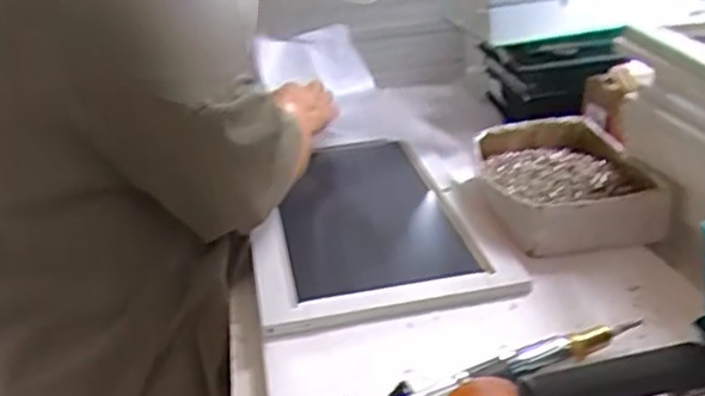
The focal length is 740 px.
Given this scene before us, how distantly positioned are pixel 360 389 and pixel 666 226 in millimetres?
386

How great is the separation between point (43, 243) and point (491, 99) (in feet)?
2.393

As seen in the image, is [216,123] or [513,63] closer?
[216,123]

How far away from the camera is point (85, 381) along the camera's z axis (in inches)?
31.25

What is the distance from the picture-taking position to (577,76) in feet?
3.506

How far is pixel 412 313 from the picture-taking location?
69.1 cm

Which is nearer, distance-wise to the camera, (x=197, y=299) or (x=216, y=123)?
(x=216, y=123)

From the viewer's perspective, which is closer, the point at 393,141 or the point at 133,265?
the point at 133,265

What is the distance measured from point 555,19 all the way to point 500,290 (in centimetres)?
67.6

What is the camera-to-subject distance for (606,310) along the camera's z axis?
26.62 inches

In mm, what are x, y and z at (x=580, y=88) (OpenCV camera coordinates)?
(330, -159, 1078)

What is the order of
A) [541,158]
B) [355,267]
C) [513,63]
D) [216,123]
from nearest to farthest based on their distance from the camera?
[216,123] < [541,158] < [513,63] < [355,267]

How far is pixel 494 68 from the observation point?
3.737 feet

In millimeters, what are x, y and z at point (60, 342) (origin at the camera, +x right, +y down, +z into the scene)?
(-312, 155, 793)

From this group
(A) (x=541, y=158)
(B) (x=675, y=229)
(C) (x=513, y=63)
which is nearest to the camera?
(B) (x=675, y=229)

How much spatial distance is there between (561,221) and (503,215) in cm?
7.5

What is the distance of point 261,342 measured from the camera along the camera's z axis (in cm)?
68.2

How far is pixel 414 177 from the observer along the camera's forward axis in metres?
1.099

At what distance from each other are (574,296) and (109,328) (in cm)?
47.7

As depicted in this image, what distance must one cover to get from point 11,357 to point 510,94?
29.11 inches

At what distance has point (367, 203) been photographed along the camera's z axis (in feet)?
3.624

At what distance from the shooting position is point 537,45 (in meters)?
1.041

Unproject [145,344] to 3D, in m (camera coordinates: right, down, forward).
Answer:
(-0.220, 0.155, 0.788)
